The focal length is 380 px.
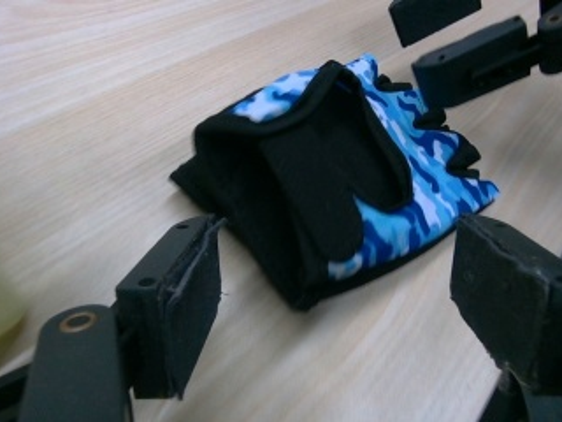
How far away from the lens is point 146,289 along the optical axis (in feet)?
0.211

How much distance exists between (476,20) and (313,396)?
0.270m

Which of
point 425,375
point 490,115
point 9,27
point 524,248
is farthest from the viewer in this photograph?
point 490,115

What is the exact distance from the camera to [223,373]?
121 mm

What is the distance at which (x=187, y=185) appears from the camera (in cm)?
13.7

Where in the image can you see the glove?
[348, 176]

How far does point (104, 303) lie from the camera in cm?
12.3

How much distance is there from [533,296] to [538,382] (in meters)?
0.015

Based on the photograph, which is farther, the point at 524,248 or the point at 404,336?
the point at 404,336

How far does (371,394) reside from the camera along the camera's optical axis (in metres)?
0.127

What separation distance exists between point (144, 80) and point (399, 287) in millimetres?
139

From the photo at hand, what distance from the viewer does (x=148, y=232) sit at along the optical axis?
5.41 inches

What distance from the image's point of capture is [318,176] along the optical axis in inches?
4.68

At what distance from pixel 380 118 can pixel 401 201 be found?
38 mm

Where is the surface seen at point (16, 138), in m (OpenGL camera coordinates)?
(-0.095, 0.026, -0.143)

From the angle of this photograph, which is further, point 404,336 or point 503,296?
point 404,336

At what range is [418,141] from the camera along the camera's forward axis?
0.161 m

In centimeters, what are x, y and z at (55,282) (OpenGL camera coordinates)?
(-7.0, -2.2, -12.3)
